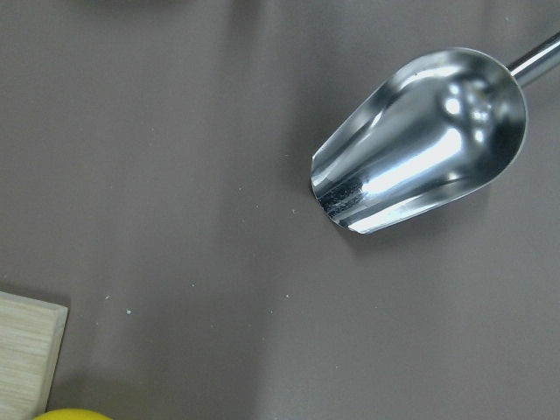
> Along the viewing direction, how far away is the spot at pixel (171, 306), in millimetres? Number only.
300
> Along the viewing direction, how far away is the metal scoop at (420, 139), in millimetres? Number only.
282
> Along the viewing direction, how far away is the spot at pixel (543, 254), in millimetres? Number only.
294
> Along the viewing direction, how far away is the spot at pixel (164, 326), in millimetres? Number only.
298
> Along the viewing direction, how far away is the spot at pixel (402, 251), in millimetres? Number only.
298
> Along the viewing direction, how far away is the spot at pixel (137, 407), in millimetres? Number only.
293
